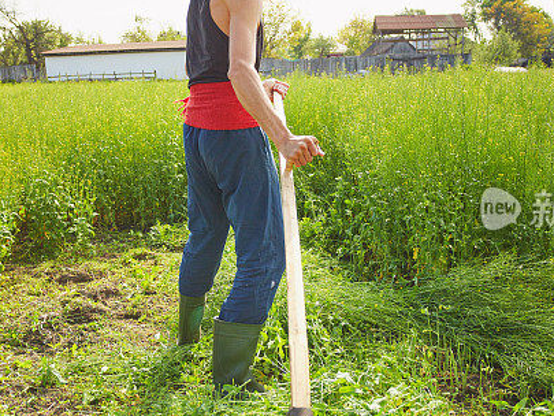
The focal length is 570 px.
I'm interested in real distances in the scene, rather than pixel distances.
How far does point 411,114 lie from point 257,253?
2.78 meters

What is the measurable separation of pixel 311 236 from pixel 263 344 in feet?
5.38

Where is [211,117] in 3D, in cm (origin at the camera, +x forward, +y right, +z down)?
(215, -25, -34)

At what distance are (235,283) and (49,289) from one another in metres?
2.11

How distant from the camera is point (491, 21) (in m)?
74.2

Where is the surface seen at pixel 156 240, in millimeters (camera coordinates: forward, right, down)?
(4701, -1006, 267)

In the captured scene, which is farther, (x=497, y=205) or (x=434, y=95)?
(x=434, y=95)

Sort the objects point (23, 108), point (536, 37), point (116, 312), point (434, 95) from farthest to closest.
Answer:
point (536, 37), point (23, 108), point (434, 95), point (116, 312)

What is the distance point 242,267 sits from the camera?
7.07 feet

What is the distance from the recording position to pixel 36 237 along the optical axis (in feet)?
14.7

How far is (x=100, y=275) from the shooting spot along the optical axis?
4.05 metres

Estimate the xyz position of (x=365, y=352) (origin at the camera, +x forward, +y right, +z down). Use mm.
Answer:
(2741, 412, 680)

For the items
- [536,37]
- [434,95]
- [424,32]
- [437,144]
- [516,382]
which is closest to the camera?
[516,382]

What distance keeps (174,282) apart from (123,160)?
6.70ft

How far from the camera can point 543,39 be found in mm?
62864

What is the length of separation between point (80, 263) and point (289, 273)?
2899 mm

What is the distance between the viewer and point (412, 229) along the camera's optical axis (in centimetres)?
368

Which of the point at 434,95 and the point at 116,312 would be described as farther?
the point at 434,95

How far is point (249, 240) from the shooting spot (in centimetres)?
212

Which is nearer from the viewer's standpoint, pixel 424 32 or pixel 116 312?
pixel 116 312

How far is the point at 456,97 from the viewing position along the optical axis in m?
5.11

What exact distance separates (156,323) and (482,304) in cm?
177

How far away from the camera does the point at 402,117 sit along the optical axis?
4.48 meters
